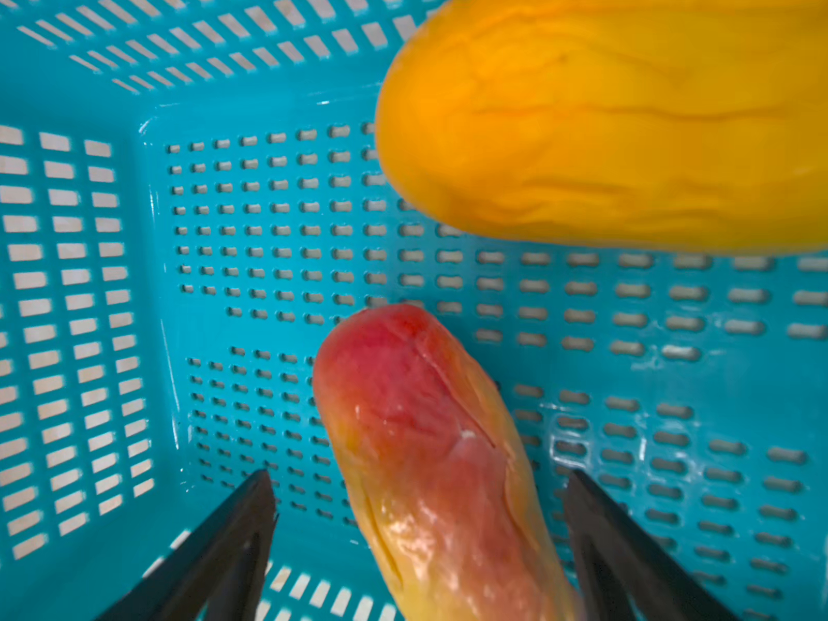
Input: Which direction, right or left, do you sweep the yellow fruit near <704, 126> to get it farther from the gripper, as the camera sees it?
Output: right
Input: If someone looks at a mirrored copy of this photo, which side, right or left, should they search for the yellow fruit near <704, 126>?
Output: left
